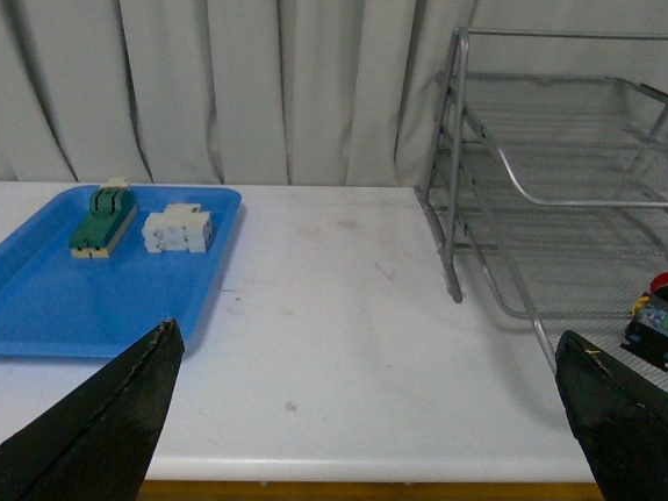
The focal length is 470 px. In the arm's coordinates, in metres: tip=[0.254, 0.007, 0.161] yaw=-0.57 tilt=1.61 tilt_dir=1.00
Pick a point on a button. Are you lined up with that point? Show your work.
Button: pixel (662, 321)
Spot straight below the gripper: below the image
Gap right in the image ~ 0.242 m
Gap up in the image ~ 0.181 m
Image right, in the arm's axes = (cos(yaw), sin(yaw)) = (cos(-0.57), sin(-0.57)) = (0.842, -0.540)
Image up, in the arm's axes = (-sin(yaw), cos(yaw)) = (0.540, 0.842)
Move = gap right * image right + gap up * image up = 0.242 * (0.842, -0.540) + 0.181 * (0.540, 0.842) = (0.302, 0.022) m
Goal = tip + move = (0.254, 0.007) + (0.302, 0.022) = (0.556, 0.029) m
Distance to move = sqrt(0.302**2 + 0.022**2) = 0.303 m
Lined up (within 0.02 m)? 0.303 >= 0.02, so no
